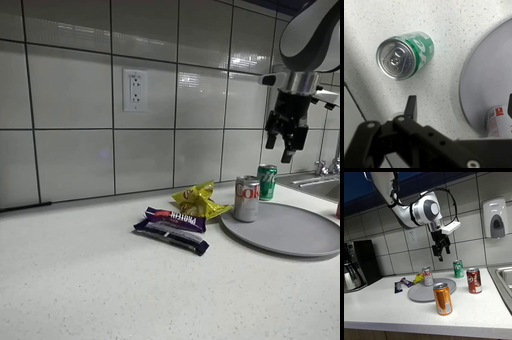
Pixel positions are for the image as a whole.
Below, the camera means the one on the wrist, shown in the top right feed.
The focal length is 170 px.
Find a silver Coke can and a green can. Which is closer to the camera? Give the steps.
Silver Coke can: pixel (504, 124), depth ~ 25.4 cm
Green can: pixel (406, 55), depth ~ 21.0 cm
Comparison: 21.0 < 25.4
Closer to the camera: green can
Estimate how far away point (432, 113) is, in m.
0.36
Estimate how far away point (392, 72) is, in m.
0.22
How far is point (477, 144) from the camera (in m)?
0.09
